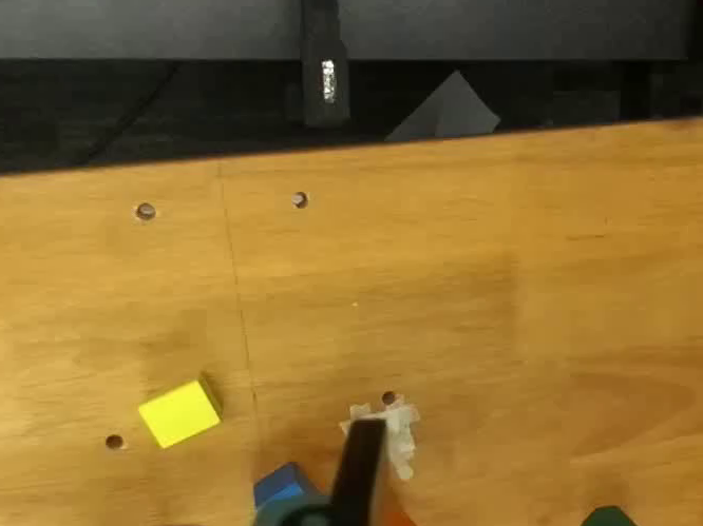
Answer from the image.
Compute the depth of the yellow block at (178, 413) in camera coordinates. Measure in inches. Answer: Approximately 16.4 in.
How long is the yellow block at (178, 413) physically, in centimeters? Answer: My estimate is 4.1 cm.
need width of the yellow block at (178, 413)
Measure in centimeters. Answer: 2.9 cm, roughly.
